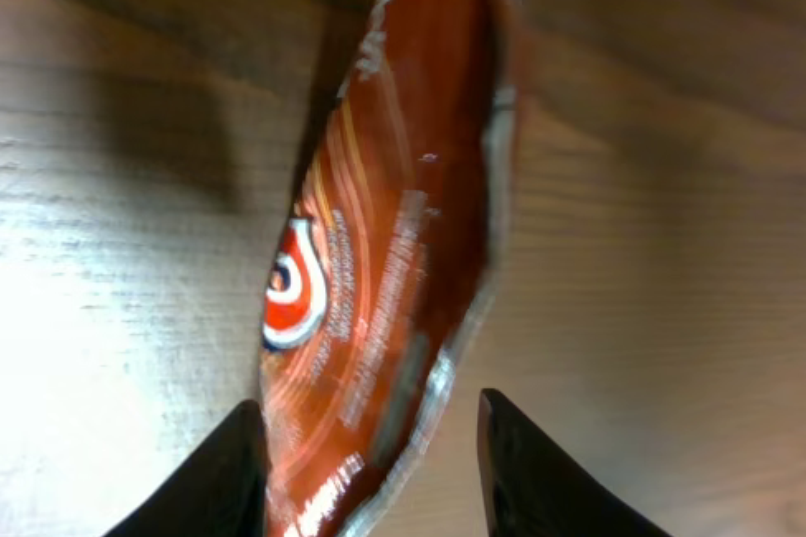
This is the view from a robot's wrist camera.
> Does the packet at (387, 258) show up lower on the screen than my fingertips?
no
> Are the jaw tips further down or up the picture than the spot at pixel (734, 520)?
up
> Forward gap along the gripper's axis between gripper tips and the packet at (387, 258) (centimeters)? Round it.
3 centimeters
